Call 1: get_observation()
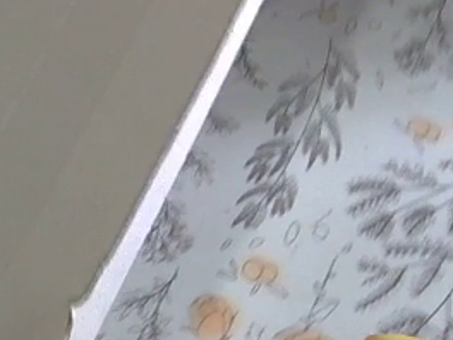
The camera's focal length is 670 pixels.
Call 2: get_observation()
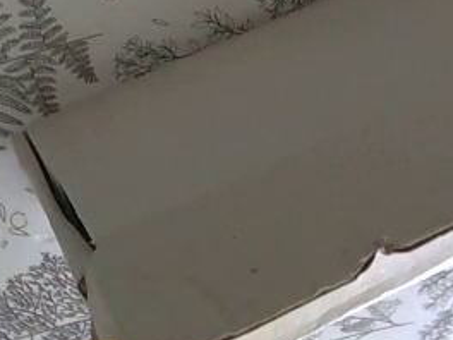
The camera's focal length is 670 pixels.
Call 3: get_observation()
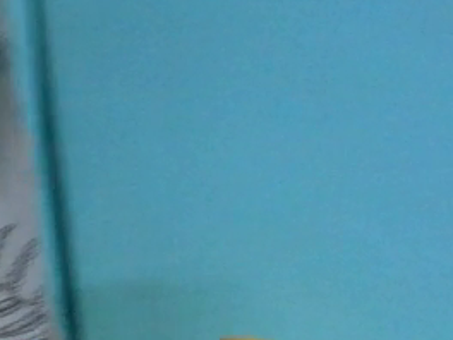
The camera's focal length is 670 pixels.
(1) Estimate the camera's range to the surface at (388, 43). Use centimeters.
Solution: 11.9
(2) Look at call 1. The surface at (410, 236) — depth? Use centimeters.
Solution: 28.3
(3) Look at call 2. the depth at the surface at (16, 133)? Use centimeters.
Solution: 22.3
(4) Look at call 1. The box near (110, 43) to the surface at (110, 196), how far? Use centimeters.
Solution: 4.2
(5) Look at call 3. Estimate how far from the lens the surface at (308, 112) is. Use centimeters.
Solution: 11.4
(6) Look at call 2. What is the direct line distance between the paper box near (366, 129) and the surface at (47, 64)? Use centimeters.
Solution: 12.5
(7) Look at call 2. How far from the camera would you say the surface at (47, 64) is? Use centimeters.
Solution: 22.1
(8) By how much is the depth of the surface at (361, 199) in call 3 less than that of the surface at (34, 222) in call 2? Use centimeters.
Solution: 11.6
